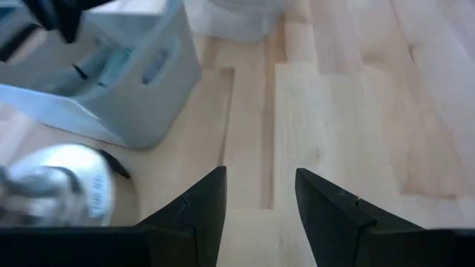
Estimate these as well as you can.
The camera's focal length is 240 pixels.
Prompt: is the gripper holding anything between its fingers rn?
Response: No, nothing between them.

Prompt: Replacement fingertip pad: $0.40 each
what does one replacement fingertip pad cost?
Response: One replacement fingertip pad costs $0.40.

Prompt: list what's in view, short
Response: Pale grey bin, shiny metal object, white rounded object, wood surface, gripper fingers

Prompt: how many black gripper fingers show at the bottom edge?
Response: Two black gripper fingers are showing.

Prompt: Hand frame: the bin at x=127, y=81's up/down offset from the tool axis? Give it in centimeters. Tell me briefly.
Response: 3.4 cm up relative to the gripper axis.

